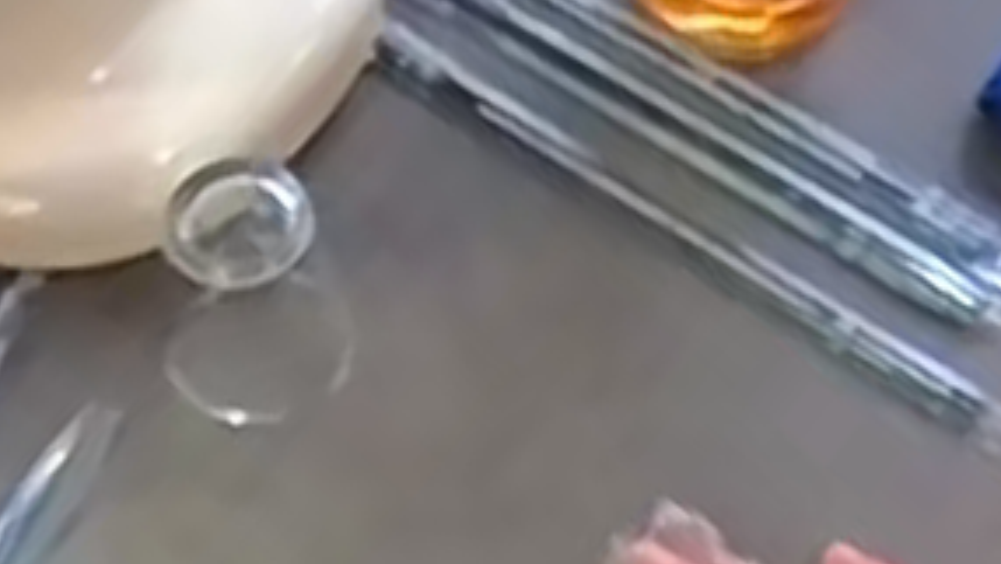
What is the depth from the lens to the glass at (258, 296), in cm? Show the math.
Opposite edges: (258, 162), (258, 428)
True size across the view ≈ 6.6 cm
Size in pixels = 428 - 162 = 266 px
Focal length ≈ 2340 px
Depth = focal length · true size / size in pixels = 2340 · 6.6 / 266 = 58.1 cm
